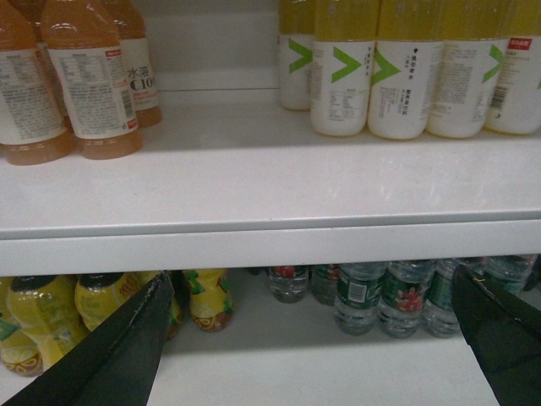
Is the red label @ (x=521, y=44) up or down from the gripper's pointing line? up
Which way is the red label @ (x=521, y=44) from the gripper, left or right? right
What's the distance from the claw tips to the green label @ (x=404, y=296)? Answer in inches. about 16.0 inches
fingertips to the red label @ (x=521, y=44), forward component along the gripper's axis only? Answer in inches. about 12.2 inches
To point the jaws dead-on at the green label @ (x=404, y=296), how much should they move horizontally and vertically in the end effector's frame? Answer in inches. 6.4 inches to the right, 10.4 inches down
